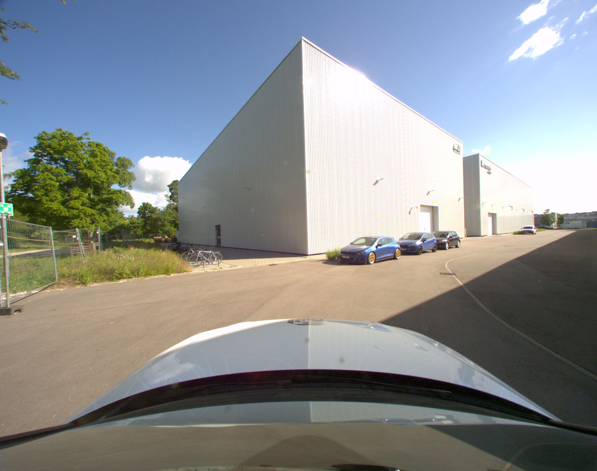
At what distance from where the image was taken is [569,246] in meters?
15.5

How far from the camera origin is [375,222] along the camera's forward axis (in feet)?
64.2

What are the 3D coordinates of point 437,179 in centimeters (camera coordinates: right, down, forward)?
(1669, -671, 2760)

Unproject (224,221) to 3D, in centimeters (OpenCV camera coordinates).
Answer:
(-956, -154, 2748)

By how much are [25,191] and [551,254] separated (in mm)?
60131

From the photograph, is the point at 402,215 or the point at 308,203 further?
the point at 402,215

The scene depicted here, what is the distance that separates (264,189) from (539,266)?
17.2 m

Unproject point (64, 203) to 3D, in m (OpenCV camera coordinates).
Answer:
(-38.22, -4.80, 35.84)

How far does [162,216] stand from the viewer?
77.8 metres

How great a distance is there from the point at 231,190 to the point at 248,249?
7.63 meters

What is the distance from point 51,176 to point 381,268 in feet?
149

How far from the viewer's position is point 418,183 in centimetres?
2456

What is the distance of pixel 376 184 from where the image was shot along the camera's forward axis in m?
19.8

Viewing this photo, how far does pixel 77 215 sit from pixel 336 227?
39.5 m

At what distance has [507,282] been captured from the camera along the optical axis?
6551mm

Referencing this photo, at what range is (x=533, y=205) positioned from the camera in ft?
240

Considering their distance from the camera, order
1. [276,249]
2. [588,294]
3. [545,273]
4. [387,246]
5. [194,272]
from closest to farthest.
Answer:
[588,294]
[545,273]
[194,272]
[387,246]
[276,249]

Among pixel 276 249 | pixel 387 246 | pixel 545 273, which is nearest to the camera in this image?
pixel 545 273

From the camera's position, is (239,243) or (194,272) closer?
(194,272)

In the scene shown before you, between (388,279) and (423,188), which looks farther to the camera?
(423,188)

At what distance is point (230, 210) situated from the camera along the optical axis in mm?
25950

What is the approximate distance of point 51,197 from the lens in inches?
1244

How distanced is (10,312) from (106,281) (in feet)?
12.4
